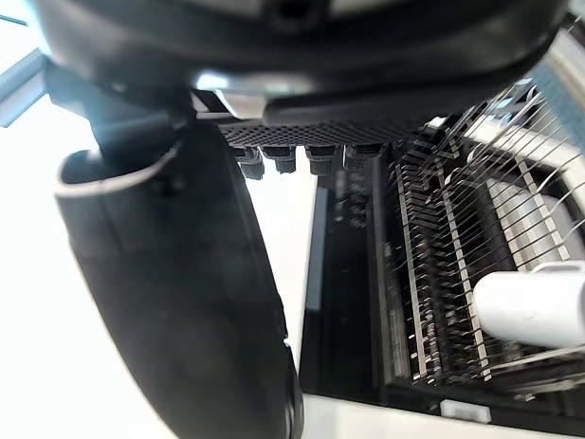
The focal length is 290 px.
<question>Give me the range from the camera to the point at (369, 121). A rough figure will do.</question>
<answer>7 centimetres</answer>
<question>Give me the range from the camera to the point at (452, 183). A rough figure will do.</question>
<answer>55 centimetres</answer>
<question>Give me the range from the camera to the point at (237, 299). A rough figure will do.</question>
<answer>6 centimetres</answer>
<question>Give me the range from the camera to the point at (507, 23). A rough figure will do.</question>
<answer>4 centimetres</answer>
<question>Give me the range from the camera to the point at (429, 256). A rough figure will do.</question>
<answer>44 centimetres</answer>
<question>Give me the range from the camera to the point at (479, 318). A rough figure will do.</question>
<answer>33 centimetres</answer>
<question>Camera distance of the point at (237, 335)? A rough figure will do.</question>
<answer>6 centimetres</answer>
